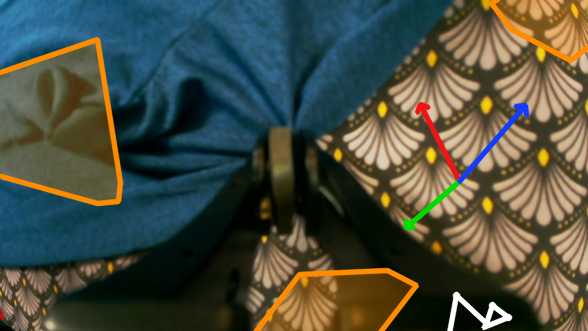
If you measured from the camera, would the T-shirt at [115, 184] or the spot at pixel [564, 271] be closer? The spot at pixel [564, 271]
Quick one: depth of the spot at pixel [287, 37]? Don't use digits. Eleven centimetres
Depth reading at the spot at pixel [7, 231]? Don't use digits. Fifteen centimetres
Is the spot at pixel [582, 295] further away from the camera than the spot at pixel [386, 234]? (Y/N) Y
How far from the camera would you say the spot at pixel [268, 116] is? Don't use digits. Eleven centimetres
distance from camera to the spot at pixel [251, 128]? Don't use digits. Eleven centimetres
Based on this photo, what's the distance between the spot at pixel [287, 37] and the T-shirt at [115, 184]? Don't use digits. Eleven centimetres
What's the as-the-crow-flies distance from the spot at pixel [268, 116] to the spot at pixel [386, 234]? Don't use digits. Seven centimetres
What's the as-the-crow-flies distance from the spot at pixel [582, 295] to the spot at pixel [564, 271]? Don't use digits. One centimetre
